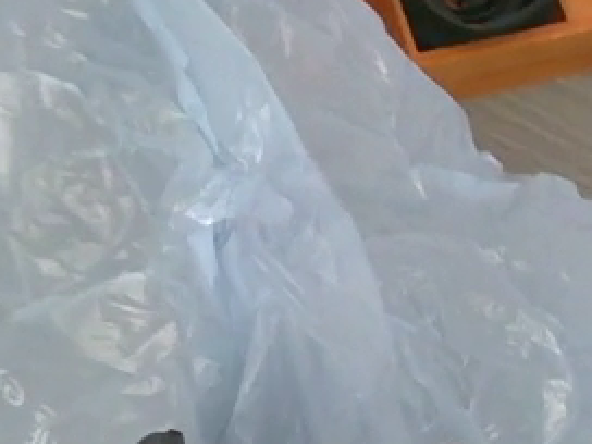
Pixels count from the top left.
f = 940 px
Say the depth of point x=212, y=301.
Around 23.8 centimeters.
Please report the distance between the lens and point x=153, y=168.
Around 25.8 centimeters.
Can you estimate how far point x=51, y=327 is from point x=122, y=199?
Around 4.0 centimeters.
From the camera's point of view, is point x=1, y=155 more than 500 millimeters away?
No.
